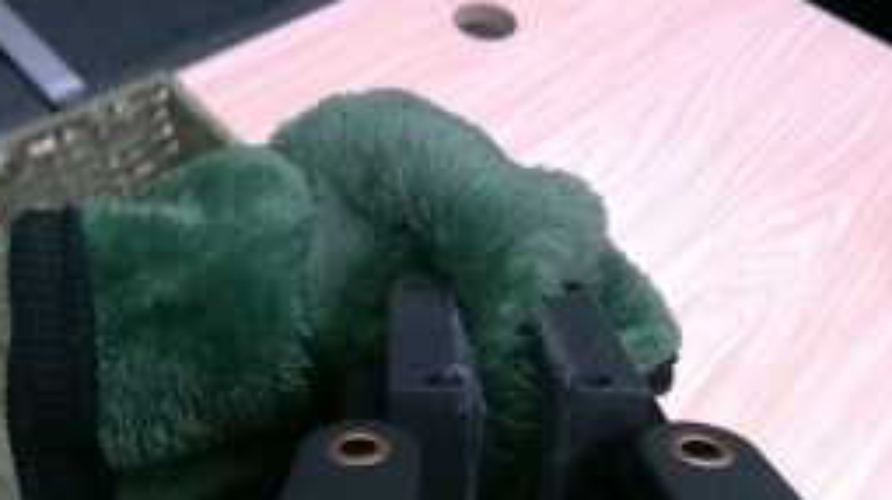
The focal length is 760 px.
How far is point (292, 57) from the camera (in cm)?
53.4
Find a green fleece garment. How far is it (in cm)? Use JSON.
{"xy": [376, 243], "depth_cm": 11.6}
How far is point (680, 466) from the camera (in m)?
0.07
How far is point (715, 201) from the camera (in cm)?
48.6
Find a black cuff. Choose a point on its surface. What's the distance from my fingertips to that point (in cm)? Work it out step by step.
Where the fingertips would meet: pixel (481, 330), depth ≈ 11.4 cm
Black cuff: pixel (47, 368), depth ≈ 9.9 cm
Ahead = object depth - fingertip depth = 9.9 - 11.4 = -1.5 cm
Right of the fingertips ≈ -5.8 cm
Down from the fingertips ≈ 0.4 cm
Total distance = sqrt(ahead^2 + right^2 + down^2) = sqrt((-1.5)^2 + (-5.8)^2 + 0.4^2) = 6.0 cm
